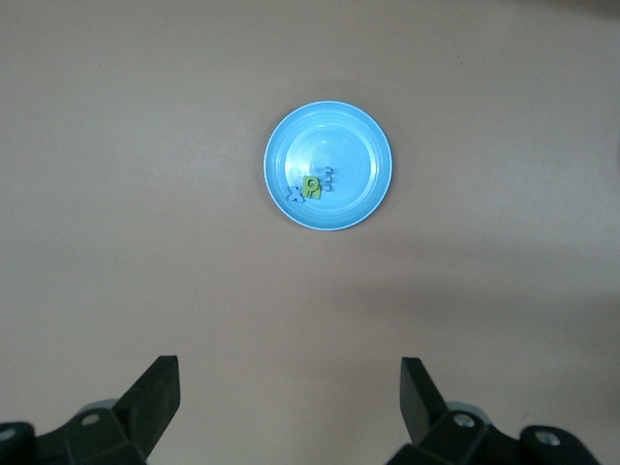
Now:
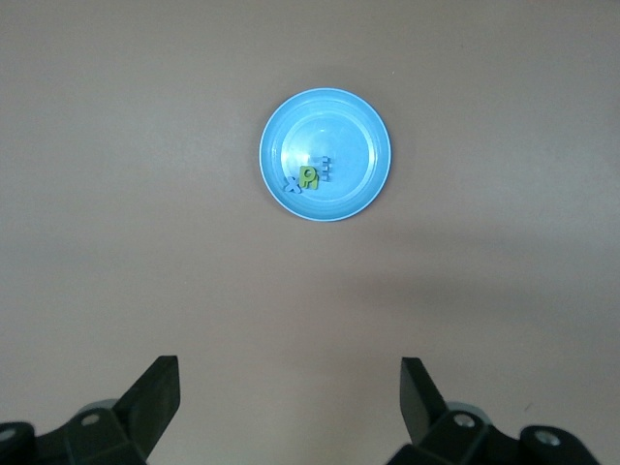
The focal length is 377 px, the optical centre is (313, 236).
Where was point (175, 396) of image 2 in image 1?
on the gripper
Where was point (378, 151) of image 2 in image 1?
[379, 163]
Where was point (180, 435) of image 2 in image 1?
[180, 441]
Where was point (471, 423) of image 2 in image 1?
on the gripper
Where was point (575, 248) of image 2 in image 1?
[571, 259]
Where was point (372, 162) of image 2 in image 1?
[374, 173]
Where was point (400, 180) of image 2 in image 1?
[401, 191]
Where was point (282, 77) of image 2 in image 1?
[287, 89]
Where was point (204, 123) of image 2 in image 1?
[211, 133]
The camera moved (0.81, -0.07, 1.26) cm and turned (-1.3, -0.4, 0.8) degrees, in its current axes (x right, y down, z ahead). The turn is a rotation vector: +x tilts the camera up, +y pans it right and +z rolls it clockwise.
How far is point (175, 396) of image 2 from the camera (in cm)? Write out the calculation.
Same point in image 1: it moves with the camera, so can't triangulate
Depth by eye ≈ 14.8 cm
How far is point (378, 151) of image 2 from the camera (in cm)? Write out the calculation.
Same point in image 1: (379, 163)
Lens distortion: small
With the camera's turn undone = (379, 163) rotated by (1.3, 0.4, -0.8) degrees = (381, 153)
Parallax in x = 381 - 378 = 3 px, too small to triangulate
Depth by eye ≈ 57.5 cm
